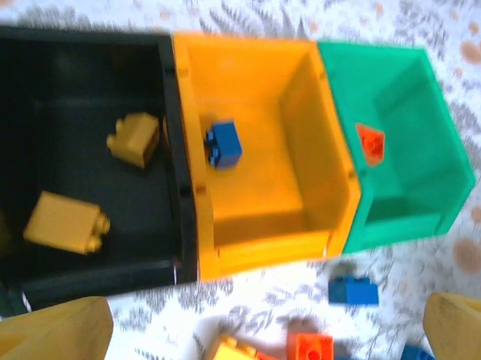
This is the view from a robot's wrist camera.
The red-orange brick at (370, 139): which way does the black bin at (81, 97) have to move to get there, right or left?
Right
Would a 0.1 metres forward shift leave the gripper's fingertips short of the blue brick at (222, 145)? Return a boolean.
True
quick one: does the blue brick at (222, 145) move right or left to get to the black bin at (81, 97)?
Left
